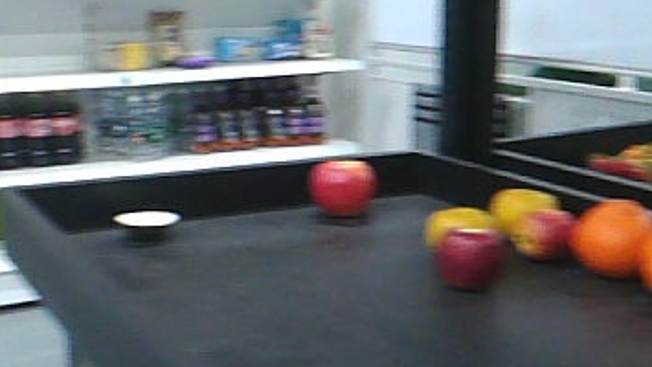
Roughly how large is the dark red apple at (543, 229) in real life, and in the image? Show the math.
Actual size ≈ 6.4 cm
Endpoints: (543, 210), (543, 259)
Apparent size = 259 - 210 = 49 px
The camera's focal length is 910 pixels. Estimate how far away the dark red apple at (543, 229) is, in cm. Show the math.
Depth = focal length · actual size / apparent size = 910 · 6.4 / 49 = 118.9 cm
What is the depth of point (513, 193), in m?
1.267
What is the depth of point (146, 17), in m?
3.281
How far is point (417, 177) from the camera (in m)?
1.545
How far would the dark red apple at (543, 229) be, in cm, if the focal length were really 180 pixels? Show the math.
Depth = focal length · actual size / apparent size = 180 · 6.4 / 49 = 23.5 cm
